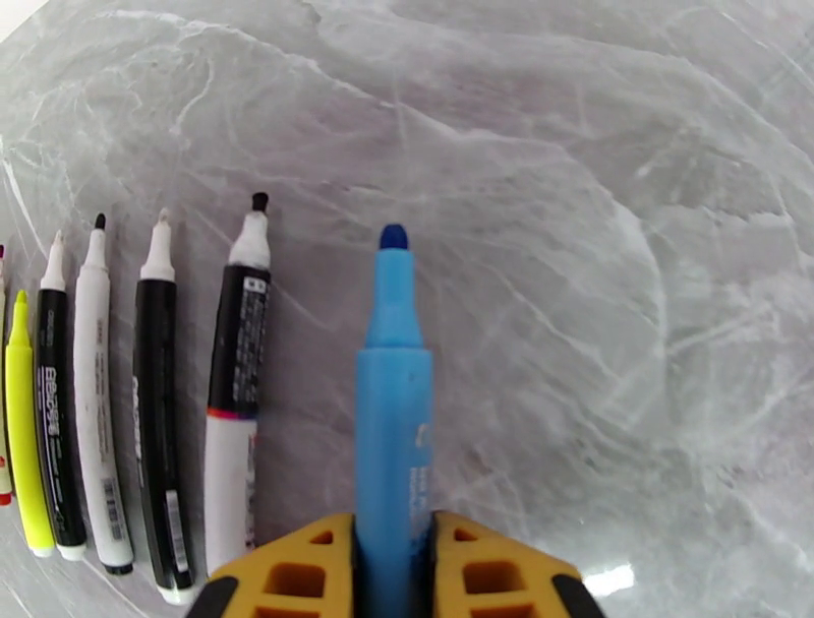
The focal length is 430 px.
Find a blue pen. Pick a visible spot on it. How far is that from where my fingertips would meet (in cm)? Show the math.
Where the fingertips would meet: pixel (408, 529), depth: about 9.0 cm
Blue pen: pixel (394, 363), depth: about 7.6 cm
Ahead = object depth - fingertip depth = 7.6 - 9.0 = -1.4 cm
Right of the fingertips: about -0.3 cm
Down from the fingertips: about -4.1 cm
Total distance = sqrt(ahead^2 + right^2 + down^2) = sqrt((-1.4)^2 + (-0.3)^2 + (-4.1)^2) = 4.3 cm
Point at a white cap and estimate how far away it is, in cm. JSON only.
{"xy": [173, 595], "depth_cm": 10.6}
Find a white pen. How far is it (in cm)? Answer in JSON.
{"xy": [92, 380], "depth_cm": 11.9}
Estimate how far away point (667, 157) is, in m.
0.127
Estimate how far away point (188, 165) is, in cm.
13.8
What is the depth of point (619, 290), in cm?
12.3
